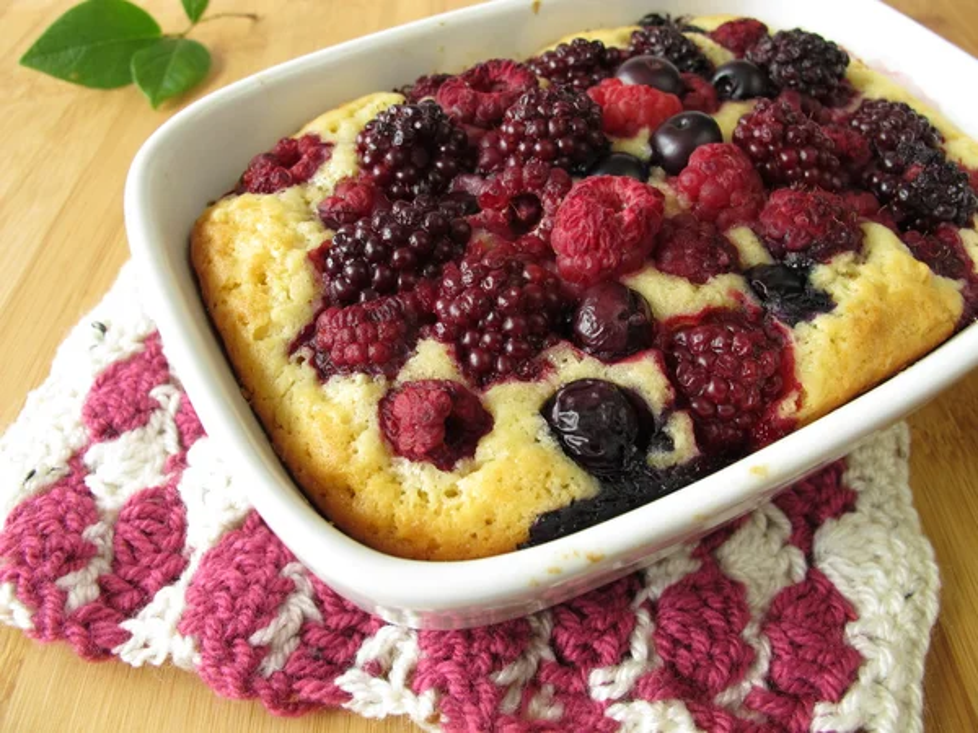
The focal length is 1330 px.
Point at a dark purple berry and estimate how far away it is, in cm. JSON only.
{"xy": [612, 321], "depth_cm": 21.2}
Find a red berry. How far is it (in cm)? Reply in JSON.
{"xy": [727, 375], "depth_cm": 21.0}
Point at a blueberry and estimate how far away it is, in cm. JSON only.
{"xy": [595, 424], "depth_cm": 20.4}
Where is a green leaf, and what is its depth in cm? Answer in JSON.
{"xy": [170, 69], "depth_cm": 32.6}
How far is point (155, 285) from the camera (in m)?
0.21
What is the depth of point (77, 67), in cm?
32.2
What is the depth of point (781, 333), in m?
0.22
